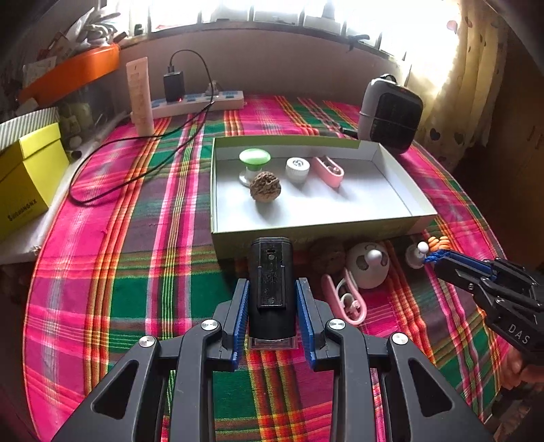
The camera sees the open tray seen at (306, 228) at a depth of 15.5cm.
Looking at the plaid-covered desk seen at (136, 255) and the black box-shaped gadget seen at (271, 289), what sits nearer the lens is the black box-shaped gadget.
From the viewpoint, point (323, 166) is farther than point (279, 219) by approximately 3.5cm.
Point (393, 168) is at a depth of 25.0cm.
The camera is separated from point (386, 335) by 13.8cm.
Between point (391, 134) and point (177, 185), the one lying at greater depth is point (391, 134).
